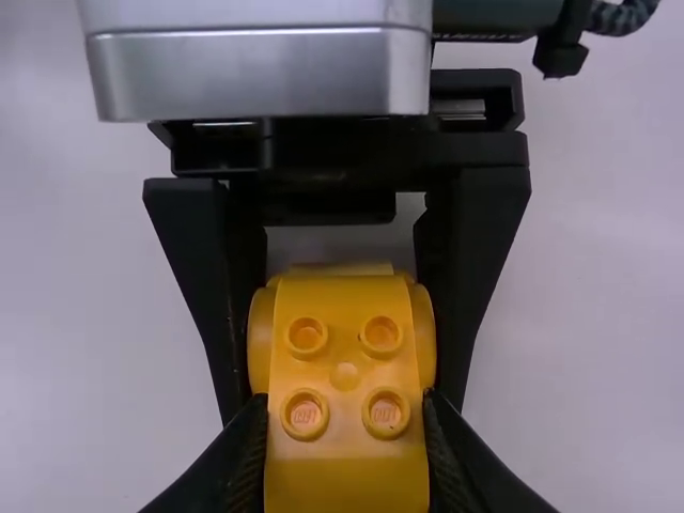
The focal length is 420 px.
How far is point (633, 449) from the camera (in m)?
0.13
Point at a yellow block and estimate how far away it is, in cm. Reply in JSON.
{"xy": [343, 353], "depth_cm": 9.2}
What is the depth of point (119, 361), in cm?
15.1
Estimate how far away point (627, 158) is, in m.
0.20
